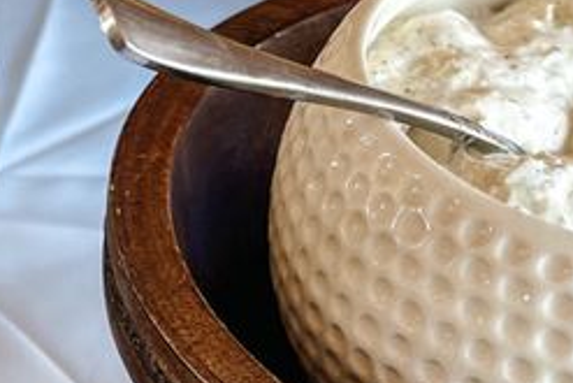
Operator: Depth reading at the silver serving spoon at (260, 70), in meters? A rough figure will do.
Robot: 0.63 metres
